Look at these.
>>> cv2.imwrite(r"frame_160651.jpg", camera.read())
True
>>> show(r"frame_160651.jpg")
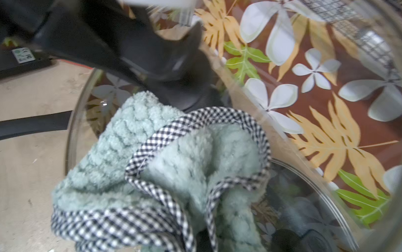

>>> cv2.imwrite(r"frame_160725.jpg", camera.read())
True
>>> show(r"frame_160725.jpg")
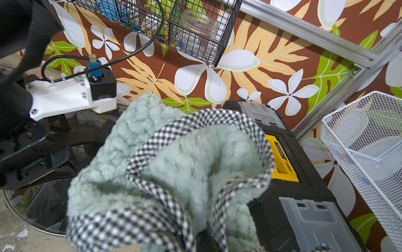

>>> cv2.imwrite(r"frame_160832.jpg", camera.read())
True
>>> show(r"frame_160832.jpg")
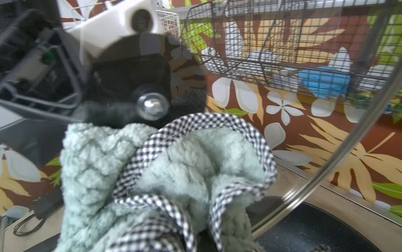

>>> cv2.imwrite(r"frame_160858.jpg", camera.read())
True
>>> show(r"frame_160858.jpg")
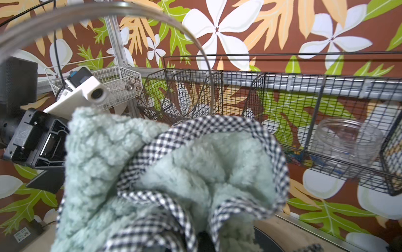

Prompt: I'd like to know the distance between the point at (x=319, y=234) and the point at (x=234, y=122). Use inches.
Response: 23.9 inches

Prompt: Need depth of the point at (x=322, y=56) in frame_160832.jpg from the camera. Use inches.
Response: 14.4 inches

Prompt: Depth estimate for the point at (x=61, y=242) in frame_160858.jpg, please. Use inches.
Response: 2.3 inches

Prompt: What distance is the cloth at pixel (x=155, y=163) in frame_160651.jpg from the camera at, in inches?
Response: 3.2 inches

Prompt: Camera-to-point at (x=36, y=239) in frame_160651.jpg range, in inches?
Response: 9.6 inches

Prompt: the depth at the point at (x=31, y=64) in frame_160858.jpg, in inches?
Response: 9.0 inches

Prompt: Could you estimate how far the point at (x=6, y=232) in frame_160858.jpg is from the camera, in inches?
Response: 19.6 inches

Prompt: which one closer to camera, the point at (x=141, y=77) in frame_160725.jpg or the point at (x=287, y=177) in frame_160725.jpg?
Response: the point at (x=287, y=177) in frame_160725.jpg

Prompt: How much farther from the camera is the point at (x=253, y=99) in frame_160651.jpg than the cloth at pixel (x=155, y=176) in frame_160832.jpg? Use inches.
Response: 20.6 inches

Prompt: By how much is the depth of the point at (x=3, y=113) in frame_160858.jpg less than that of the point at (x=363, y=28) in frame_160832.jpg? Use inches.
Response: 4.1 inches

